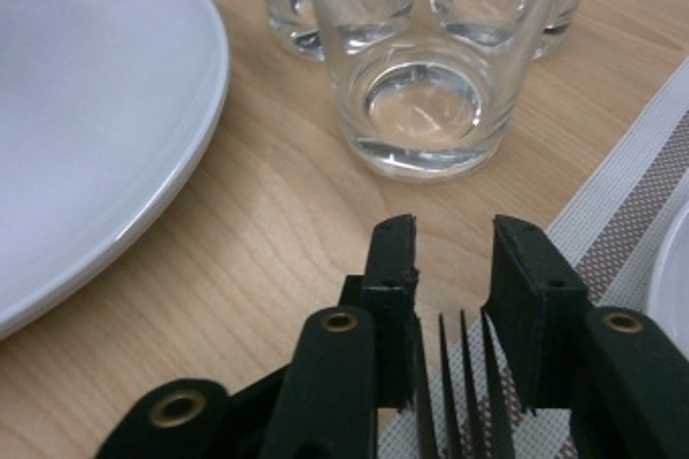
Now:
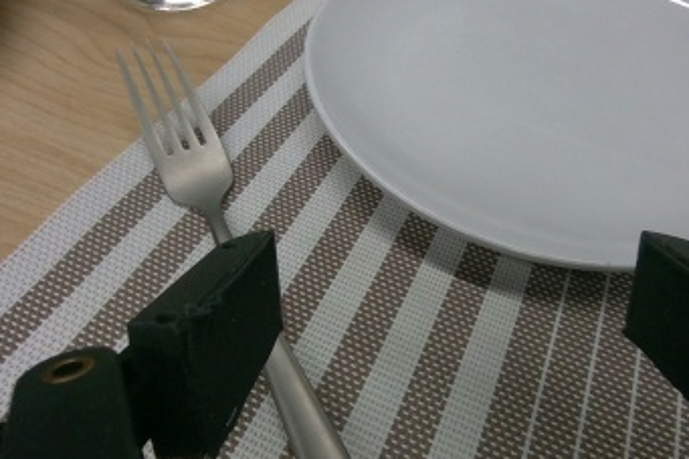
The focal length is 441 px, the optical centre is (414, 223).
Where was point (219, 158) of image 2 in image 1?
out of view
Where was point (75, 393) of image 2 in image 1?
on the gripper
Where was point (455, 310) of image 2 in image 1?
out of view
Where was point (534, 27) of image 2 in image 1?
out of view
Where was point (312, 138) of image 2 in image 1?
out of view
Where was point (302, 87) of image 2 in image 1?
hidden
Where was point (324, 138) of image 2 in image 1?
out of view
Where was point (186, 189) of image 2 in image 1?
out of view
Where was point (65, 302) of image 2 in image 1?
out of view
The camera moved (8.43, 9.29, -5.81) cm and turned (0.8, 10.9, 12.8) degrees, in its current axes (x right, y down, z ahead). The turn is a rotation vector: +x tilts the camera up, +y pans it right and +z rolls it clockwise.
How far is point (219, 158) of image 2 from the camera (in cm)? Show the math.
Same point in image 1: out of view, so can't triangulate
Depth by eye ≈ 15.7 cm
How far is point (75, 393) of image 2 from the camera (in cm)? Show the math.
Same point in image 1: it moves with the camera, so can't triangulate
Depth by eye ≈ 5.2 cm
